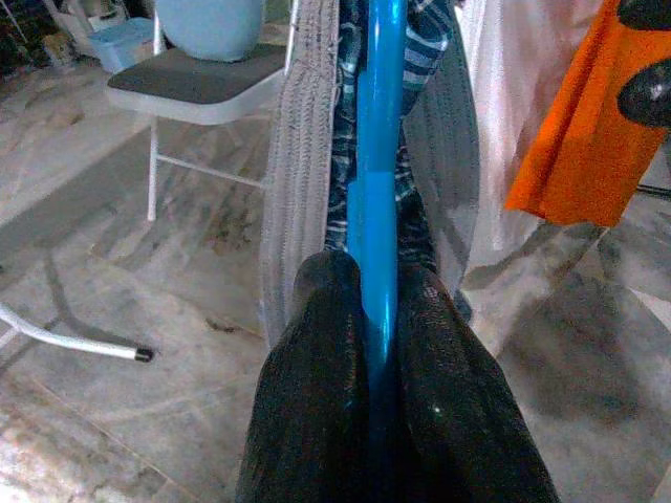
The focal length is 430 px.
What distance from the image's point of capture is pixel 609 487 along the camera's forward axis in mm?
695

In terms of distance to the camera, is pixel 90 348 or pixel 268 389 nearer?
pixel 268 389

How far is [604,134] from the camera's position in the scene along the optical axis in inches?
27.02

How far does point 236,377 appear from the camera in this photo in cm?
86.1

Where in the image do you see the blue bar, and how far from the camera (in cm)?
[377,126], 8.5 cm

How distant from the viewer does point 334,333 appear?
0.221 feet

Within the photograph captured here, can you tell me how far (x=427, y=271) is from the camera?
0.272 feet

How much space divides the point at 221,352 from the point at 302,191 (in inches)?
33.42

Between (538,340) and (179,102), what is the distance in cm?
87.5

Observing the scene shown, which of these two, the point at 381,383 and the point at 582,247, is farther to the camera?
the point at 582,247

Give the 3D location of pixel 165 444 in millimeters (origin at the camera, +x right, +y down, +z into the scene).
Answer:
(-321, 358, 784)

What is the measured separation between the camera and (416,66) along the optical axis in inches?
4.18

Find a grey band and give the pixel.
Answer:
[299,157]

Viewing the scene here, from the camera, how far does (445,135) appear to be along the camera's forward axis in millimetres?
172

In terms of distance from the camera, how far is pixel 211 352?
2.965 feet

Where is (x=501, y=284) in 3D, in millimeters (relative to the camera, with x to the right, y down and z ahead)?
(376, 76, 977)

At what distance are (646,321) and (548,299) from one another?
19.6 cm

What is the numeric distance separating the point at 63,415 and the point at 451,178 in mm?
951

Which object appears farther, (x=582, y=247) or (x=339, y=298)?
(x=582, y=247)
